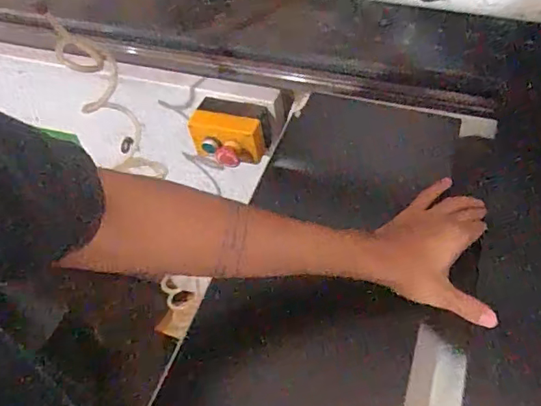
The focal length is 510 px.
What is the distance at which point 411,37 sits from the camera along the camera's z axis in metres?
0.773

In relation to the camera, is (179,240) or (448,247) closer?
(179,240)

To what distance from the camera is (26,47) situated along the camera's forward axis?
2.997 ft

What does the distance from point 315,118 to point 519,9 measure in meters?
0.359

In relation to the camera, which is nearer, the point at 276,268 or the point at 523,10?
the point at 523,10

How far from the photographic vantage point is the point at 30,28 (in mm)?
931

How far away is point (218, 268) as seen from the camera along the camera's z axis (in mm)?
447

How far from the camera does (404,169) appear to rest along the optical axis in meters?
0.647

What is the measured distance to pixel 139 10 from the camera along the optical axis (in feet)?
2.880

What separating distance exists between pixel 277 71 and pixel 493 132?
350 mm

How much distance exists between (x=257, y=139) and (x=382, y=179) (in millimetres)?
208

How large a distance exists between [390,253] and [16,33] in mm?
804

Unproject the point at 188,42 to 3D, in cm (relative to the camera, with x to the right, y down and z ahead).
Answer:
(-14.2, -28.4, 89.6)

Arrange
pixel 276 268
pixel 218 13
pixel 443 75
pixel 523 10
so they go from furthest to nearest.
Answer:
pixel 218 13 → pixel 443 75 → pixel 276 268 → pixel 523 10

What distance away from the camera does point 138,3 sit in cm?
86.7

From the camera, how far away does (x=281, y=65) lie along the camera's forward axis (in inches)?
31.83

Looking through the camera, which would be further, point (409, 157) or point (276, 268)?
point (409, 157)

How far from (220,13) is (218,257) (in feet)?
1.749

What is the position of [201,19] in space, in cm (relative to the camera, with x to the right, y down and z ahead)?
(-11.7, -31.1, 85.7)

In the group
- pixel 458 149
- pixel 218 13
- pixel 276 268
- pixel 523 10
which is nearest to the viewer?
pixel 523 10

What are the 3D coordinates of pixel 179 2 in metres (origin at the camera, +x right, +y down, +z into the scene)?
(-0.151, -0.336, 0.845)

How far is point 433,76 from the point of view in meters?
0.749

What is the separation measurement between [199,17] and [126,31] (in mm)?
143
